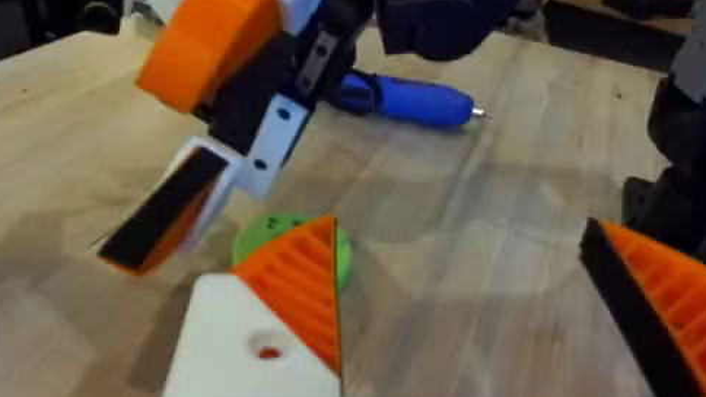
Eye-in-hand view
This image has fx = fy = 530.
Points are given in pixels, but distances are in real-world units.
Prompt: How much distance lies between the spot at (59, 222) and the spot at (126, 113), point to point?
Response: 0.184 metres.

Prompt: Distance from camera to the spot at (229, 218) minus distance to the spot at (174, 81): what is it?
Response: 0.262 metres.

Prompt: Please tell me the depth of the spot at (226, 256) as seen from the camera.
Response: 0.404 metres.

Prompt: Please report the distance between the lens and the spot at (126, 113).
Response: 0.558 metres.

Prompt: Camera-to-spot at (59, 222) range?
Response: 0.410 metres.

Prompt: Say how far the spot at (229, 218) is from the spot at (12, 126).
Response: 0.256 metres.

